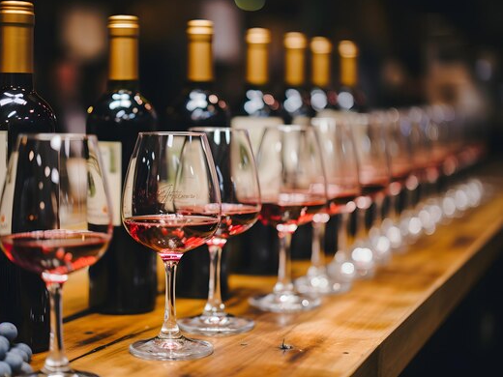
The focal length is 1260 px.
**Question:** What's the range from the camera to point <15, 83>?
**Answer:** 1107 mm

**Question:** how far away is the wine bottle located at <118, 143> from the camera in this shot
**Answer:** 1248 mm

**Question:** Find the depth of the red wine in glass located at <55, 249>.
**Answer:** 994 mm

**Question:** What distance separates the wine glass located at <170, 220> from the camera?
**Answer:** 1120 mm

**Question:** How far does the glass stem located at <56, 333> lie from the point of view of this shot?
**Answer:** 1011 mm

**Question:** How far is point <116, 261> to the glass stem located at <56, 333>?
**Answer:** 268 mm

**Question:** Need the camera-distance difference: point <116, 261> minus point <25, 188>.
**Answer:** 279 mm

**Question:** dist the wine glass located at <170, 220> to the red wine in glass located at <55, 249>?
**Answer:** 155 mm

